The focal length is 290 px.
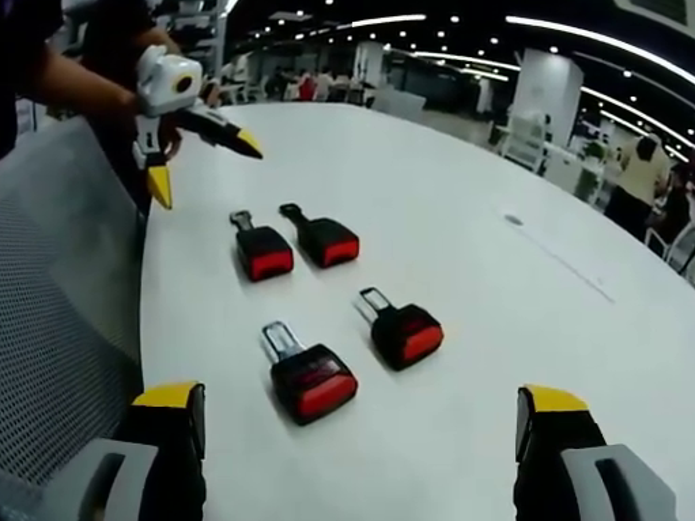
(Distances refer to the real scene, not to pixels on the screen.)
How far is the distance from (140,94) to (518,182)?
3.018ft

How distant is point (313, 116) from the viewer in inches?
45.60

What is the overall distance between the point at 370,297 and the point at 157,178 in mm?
278

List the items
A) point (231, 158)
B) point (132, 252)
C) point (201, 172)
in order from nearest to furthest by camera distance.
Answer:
point (132, 252) < point (201, 172) < point (231, 158)

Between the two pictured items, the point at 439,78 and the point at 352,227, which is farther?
the point at 439,78

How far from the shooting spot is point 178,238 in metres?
0.342

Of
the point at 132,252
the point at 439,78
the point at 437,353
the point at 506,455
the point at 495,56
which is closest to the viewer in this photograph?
the point at 506,455

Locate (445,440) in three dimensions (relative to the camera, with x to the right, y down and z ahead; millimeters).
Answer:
(73, 137, 179)

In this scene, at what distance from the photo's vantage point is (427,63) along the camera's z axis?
5.167 m

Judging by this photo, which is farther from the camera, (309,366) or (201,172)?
(201,172)

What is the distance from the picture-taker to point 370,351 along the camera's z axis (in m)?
0.244

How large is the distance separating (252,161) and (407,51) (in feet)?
22.071

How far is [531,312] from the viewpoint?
301 millimetres

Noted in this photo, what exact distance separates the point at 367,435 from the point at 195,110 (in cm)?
39.8

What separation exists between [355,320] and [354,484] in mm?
153

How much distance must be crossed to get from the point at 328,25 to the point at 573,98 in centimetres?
546.4

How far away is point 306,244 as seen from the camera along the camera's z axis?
343 millimetres

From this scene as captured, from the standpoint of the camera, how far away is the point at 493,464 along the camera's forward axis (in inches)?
6.26

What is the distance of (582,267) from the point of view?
40.2 cm

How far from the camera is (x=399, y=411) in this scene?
0.654 ft

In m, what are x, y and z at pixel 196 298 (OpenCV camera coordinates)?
(-0.154, 0.040, 0.265)

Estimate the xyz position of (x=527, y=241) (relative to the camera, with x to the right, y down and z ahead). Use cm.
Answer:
(32.2, -3.1, 44.7)

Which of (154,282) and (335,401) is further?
(154,282)
